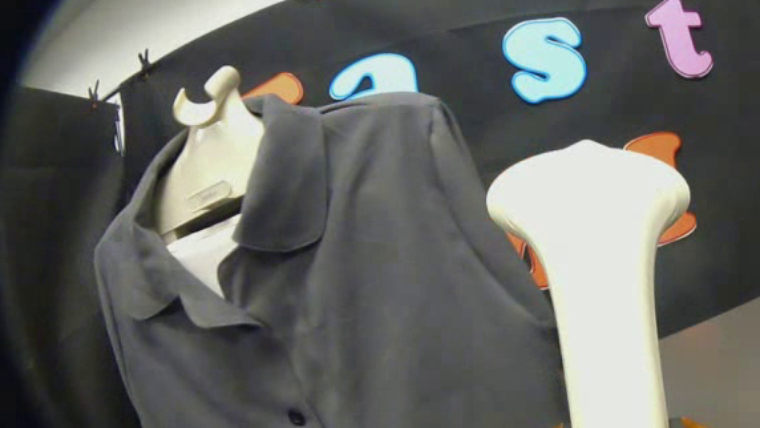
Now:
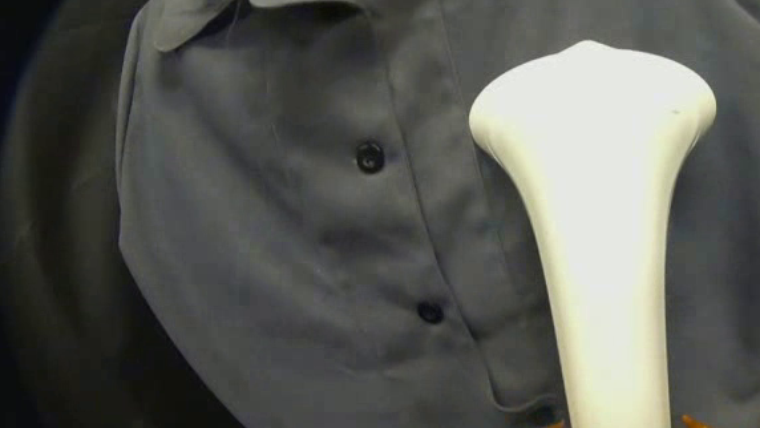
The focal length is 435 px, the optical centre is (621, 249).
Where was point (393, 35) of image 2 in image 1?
[286, 342]
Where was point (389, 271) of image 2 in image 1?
out of view
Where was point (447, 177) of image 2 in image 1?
out of view
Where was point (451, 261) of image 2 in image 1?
out of view
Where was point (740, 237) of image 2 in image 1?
out of view
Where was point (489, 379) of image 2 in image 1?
out of view
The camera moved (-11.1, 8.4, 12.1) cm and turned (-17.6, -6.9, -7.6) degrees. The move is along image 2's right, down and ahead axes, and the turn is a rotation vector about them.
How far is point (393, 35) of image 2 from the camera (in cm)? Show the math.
Match in image 1: (286, 342)
Lens distortion: too large to triangulate
Depth by eye ≈ 16.5 cm
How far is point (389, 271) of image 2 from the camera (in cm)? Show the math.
Match in image 1: out of view, so can't triangulate
Depth by eye ≈ 20.4 cm
